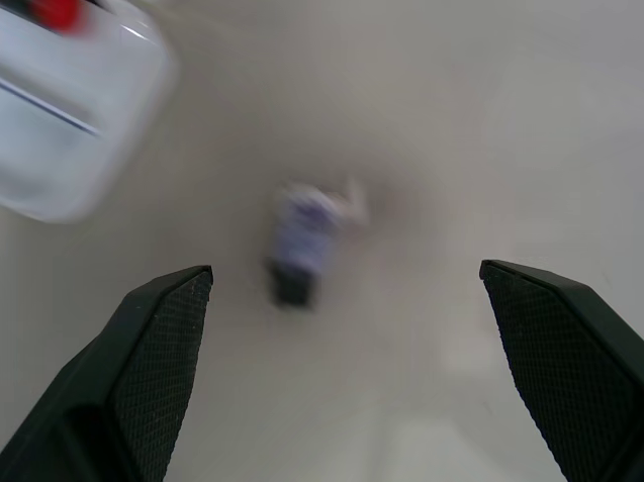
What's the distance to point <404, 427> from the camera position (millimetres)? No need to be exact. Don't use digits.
one hundred thirty-two millimetres
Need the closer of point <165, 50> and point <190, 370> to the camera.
point <190, 370>
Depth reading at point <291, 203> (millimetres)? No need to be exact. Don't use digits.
one hundred forty-four millimetres
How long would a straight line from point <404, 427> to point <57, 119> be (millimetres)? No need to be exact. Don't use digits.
one hundred seventy-two millimetres
